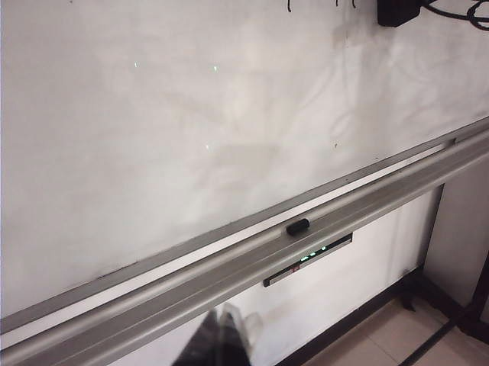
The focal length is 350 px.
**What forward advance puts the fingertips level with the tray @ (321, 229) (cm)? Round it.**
Approximately 36 cm

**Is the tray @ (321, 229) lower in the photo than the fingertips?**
No

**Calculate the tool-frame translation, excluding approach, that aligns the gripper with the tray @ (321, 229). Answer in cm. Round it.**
Right: 11 cm and down: 23 cm

